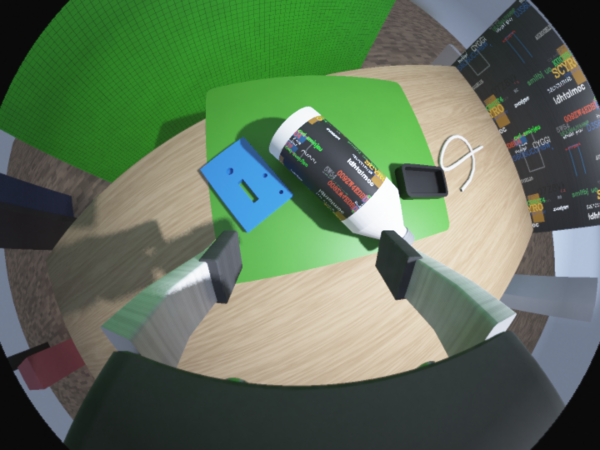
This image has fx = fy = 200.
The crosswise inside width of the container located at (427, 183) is 0.038 m.
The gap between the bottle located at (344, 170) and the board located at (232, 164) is 0.014 m.
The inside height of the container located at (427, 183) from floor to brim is 0.014 m.
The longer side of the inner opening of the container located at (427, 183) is 0.078 m.
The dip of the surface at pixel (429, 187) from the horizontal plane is 0°.
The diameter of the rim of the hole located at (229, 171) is 0.009 m.
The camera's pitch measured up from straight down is 9°.
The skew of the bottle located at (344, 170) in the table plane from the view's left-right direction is 44°.
